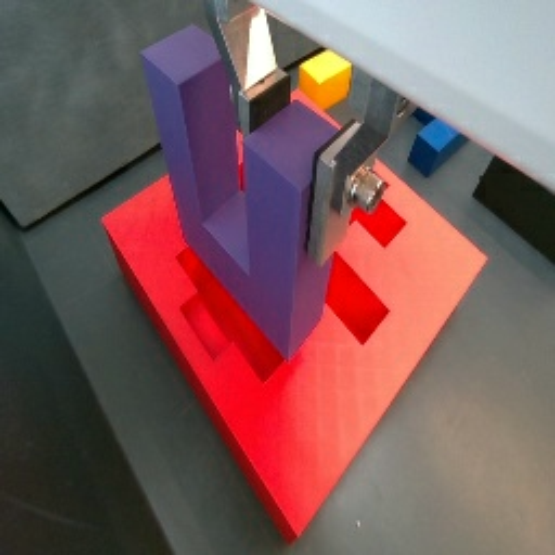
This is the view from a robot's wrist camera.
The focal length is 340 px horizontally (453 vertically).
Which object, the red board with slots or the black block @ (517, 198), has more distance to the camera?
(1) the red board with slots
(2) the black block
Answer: 2
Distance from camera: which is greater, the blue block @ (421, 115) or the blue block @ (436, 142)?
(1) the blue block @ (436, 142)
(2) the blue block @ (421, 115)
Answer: 2
